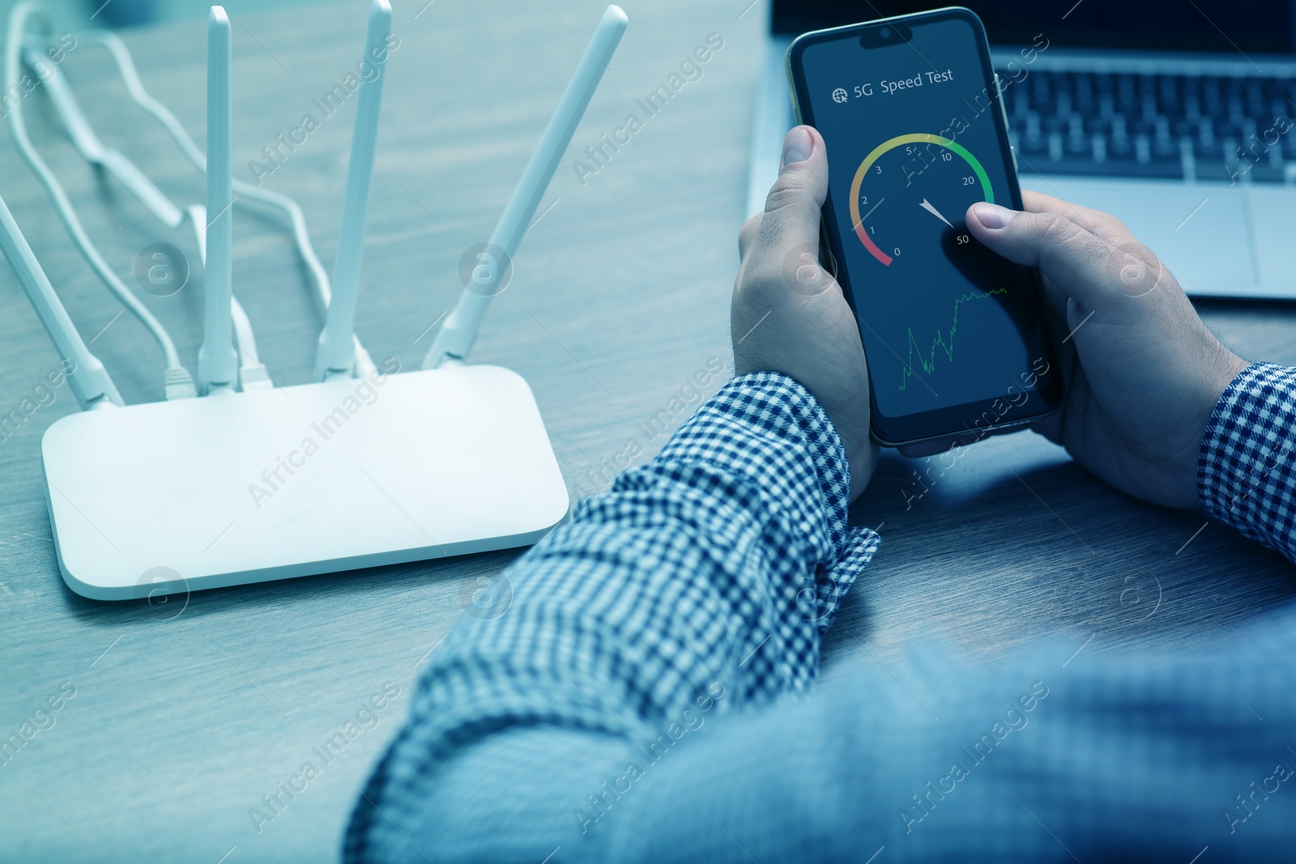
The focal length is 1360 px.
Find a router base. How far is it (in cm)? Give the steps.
Pixel: (298, 482)
Opposite edges: (49, 509), (551, 451)
Apparent size = √((551 - 49)² + (509 - 451)²) = 505 px
True size ≈ 17.1 cm
Depth = focal length · true size / apparent size = 1360 · 17.1 / 505 = 46.1 cm
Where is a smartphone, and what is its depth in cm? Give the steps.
Pixel: (915, 226)
Opposite edges: (880, 23), (974, 436)
Apparent size = √((974 - 880)² + (436 - 23)²) = 424 px
True size ≈ 15.1 cm
Depth = focal length · true size / apparent size = 1360 · 15.1 / 424 = 48.4 cm
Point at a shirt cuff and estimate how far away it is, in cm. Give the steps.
Pixel: (782, 478)
Opposite edges: (722, 388), (852, 582)
Apparent size = √((852 - 722)² + (582 - 388)²) = 234 px
True size ≈ 7.7 cm
Depth = focal length · true size / apparent size = 1360 · 7.7 / 234 = 44.8 cm
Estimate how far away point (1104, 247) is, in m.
0.477
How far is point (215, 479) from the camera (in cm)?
45.7
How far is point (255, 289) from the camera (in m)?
0.548
